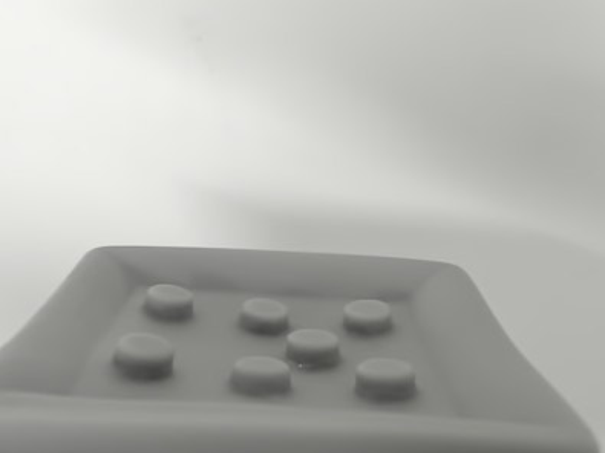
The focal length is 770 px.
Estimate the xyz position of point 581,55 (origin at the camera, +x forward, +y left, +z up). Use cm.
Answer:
(15.3, -5.3, 3.2)

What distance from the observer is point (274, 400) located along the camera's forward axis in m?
0.07

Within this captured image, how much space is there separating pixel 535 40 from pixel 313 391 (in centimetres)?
10.1

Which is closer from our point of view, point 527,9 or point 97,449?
point 97,449

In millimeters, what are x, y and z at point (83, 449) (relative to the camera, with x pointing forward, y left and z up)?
(66, 19, -19)

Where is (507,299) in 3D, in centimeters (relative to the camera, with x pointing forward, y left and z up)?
(16.3, -4.3, -1.5)

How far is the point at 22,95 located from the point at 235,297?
80mm

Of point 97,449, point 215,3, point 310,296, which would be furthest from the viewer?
point 215,3

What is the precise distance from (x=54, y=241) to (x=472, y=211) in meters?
0.09

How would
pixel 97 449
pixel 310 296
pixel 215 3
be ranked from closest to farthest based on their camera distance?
1. pixel 97 449
2. pixel 310 296
3. pixel 215 3

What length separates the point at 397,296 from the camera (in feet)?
0.34

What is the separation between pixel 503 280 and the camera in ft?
0.53

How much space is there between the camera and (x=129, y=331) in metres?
0.09

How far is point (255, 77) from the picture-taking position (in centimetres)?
15.3

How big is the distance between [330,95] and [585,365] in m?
0.08

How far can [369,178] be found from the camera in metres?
0.16

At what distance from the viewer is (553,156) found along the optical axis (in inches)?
6.17

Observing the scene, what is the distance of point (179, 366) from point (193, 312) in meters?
0.01

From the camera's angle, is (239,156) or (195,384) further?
(239,156)

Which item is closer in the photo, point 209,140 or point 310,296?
point 310,296

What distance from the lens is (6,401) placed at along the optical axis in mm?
67

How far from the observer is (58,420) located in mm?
66

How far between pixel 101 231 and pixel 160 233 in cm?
1.2
